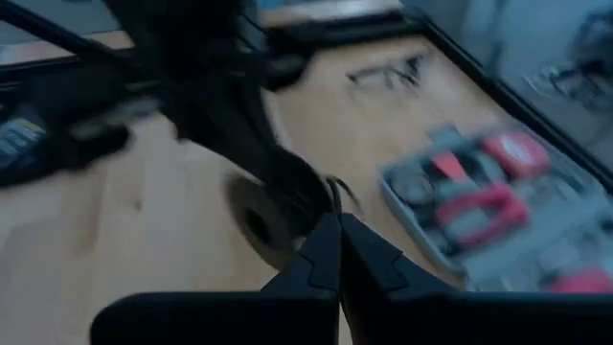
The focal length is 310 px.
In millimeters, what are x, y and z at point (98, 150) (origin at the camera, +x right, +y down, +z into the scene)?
(-125, -14, 184)

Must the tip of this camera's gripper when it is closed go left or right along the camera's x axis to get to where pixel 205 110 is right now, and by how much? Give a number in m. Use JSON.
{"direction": "left", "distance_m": 0.072}

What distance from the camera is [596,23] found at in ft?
6.95

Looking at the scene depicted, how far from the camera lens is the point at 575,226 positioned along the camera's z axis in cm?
28.3

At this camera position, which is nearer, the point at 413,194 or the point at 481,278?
the point at 481,278

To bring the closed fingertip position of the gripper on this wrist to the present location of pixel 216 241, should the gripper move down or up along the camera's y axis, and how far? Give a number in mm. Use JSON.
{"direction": "down", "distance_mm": 47}

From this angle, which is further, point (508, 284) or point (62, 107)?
point (508, 284)

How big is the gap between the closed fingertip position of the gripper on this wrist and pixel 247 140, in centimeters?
10.2

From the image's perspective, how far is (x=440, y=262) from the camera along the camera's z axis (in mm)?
266

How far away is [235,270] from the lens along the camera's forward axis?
0.28 meters

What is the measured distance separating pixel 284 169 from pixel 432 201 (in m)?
0.18

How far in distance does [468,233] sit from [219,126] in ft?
0.79

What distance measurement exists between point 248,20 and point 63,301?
0.28 m

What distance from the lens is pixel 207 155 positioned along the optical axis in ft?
1.23

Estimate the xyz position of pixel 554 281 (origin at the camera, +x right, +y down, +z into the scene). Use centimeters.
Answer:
(20.7, 9.0, 26.0)

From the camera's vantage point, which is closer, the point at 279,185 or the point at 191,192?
the point at 279,185

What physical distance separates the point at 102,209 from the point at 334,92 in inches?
12.77

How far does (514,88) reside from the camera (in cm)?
42.1

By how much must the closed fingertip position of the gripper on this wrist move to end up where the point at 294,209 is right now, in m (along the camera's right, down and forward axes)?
(-0.019, 0.002, 0.076)

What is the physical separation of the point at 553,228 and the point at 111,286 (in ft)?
1.32

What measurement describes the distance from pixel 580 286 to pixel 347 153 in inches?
9.62

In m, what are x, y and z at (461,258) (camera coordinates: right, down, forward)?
(0.131, 0.072, 0.266)

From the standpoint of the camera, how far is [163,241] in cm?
30.2

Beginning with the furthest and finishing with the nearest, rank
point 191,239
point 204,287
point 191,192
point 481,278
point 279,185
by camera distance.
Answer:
point 191,192 → point 191,239 → point 204,287 → point 481,278 → point 279,185

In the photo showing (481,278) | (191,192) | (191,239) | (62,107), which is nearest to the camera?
(62,107)

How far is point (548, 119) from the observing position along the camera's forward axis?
1.262 feet

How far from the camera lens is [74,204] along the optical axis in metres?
0.33
